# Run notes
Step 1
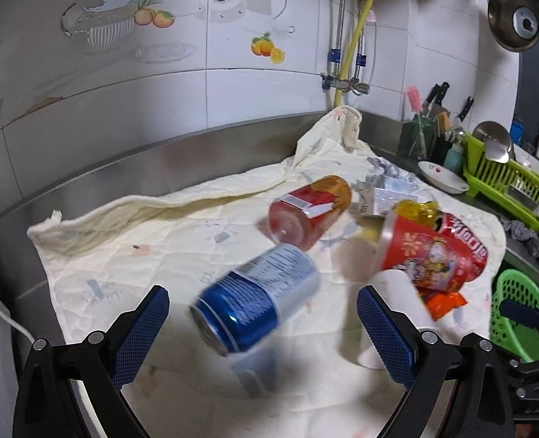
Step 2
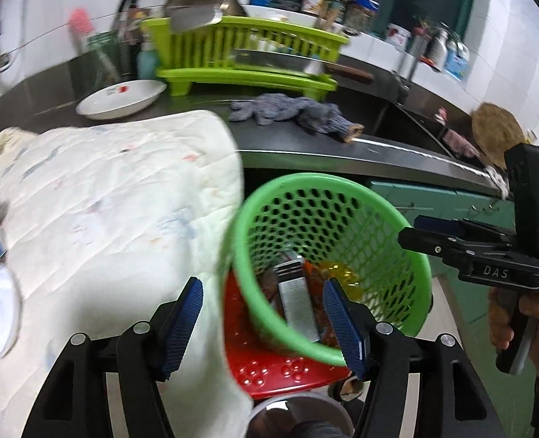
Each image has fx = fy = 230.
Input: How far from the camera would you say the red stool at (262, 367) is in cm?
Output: Around 36.7 cm
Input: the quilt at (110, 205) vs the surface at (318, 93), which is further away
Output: The surface at (318, 93)
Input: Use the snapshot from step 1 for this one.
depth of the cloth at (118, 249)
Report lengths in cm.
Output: Around 27.5 cm
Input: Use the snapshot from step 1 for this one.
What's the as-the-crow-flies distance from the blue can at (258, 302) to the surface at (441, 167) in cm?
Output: Around 77.5 cm
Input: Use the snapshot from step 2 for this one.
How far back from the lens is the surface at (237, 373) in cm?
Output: Around 35.2 cm
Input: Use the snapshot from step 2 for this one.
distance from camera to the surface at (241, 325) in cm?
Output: Around 41.3 cm
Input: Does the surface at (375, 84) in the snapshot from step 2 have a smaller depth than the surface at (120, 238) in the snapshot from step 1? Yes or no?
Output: No
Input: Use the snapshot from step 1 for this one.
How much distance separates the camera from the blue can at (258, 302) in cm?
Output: Around 17.2 cm
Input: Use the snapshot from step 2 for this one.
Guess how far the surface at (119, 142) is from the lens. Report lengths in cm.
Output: Around 26.4 cm
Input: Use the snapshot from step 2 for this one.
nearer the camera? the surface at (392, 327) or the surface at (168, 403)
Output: The surface at (392, 327)
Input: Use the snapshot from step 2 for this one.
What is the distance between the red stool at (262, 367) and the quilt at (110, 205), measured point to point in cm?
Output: Around 36.7 cm
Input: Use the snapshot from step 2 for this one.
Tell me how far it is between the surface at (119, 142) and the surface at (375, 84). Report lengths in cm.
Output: Around 86.5 cm
